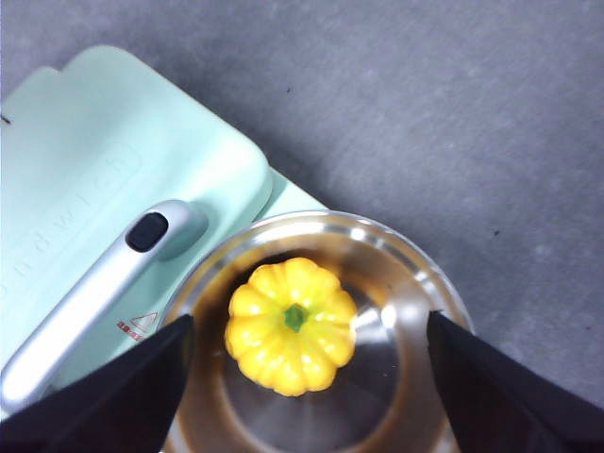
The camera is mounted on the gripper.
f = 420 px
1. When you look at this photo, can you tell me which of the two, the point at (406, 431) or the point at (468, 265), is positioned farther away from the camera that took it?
The point at (468, 265), it's more distant.
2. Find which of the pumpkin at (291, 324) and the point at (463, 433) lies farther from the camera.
I'd go with the pumpkin at (291, 324).
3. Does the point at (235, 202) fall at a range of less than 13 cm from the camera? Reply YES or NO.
NO
